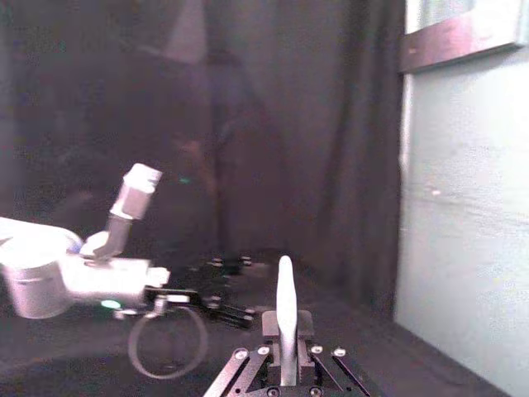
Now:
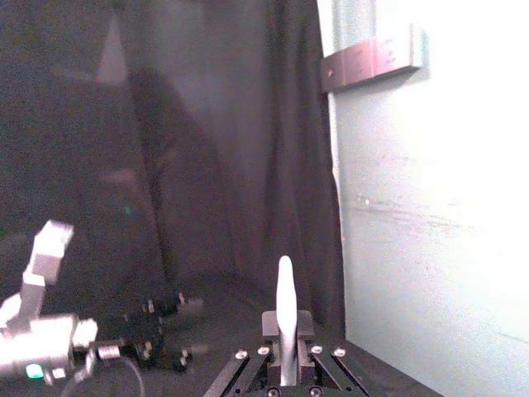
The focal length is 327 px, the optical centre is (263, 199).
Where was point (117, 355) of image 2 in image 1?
[186, 300]
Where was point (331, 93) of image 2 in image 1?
[408, 73]
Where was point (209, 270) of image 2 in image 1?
[261, 243]
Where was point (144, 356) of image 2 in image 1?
[210, 306]
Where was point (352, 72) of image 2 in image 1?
[439, 50]
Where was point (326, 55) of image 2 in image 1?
[409, 31]
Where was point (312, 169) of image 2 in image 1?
[379, 153]
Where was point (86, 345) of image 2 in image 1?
[159, 287]
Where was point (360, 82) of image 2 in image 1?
[447, 61]
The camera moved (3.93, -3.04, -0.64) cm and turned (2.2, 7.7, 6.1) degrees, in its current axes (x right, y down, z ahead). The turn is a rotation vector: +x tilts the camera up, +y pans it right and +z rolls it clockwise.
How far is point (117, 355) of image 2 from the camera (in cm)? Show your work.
Match in image 1: (186, 300)
Lens distortion: small
With the camera's turn undone = (186, 300) rotated by (-2.2, -7.7, -6.1) degrees = (149, 329)
Parallax in x = 149 - 117 = 32 px
Pixels from centre = 149 - 263 = -114 px
Depth = (focal length × move right - pixels from centre × move ahead) / parallax = (327 × 3.93 - (-114) × (-0.64)) / 32 = (1285.11 - 72.96) / 32 = 1212.15 / 32 = 37.9 cm
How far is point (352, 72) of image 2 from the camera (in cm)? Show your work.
Match in image 1: (439, 50)
Lens distortion: small
With the camera's turn undone = (439, 50) rotated by (-2.2, -7.7, -6.1) degrees = (369, 58)
Parallax in x = 369 - 352 = 17 px
Pixels from centre = 369 - 263 = 106 px
Depth = (focal length × move right - pixels from centre × move ahead) / parallax = (327 × 3.93 - 106 × (-0.64)) / 17 = (1285.11 - (-67.84)) / 17 = 1352.95 / 17 = 79.6 cm
